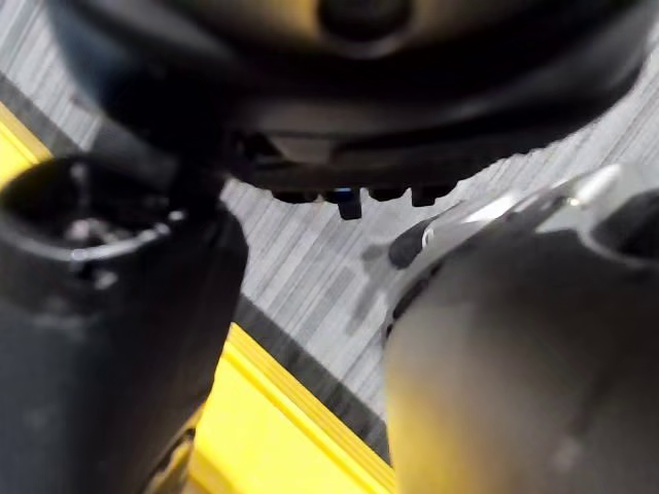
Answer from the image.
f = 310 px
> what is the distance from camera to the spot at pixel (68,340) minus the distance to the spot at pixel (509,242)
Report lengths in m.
-0.089 meters
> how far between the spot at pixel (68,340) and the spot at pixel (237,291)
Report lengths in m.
0.032 meters
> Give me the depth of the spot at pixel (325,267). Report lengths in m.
0.655 meters
